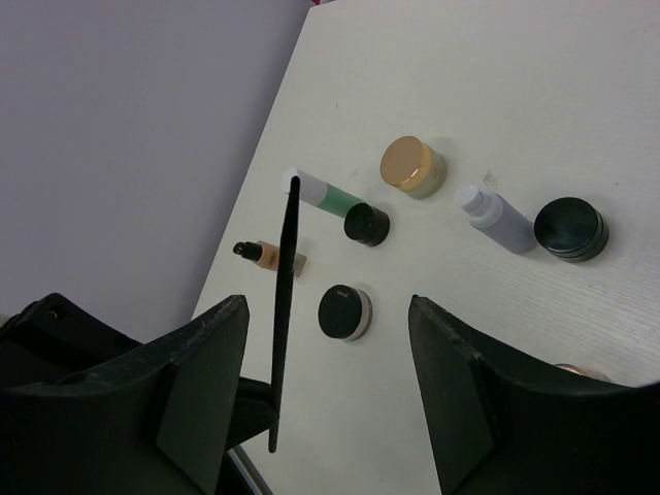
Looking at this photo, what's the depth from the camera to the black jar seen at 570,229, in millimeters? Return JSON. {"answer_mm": 302}
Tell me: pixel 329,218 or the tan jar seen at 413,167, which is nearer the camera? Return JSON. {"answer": "tan jar seen at 413,167"}
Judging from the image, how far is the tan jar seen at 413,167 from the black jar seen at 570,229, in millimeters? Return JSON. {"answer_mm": 159}
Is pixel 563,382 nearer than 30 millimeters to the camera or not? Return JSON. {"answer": false}
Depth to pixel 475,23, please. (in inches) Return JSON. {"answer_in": 17.9}
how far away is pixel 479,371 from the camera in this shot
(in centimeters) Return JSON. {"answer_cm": 7.9}
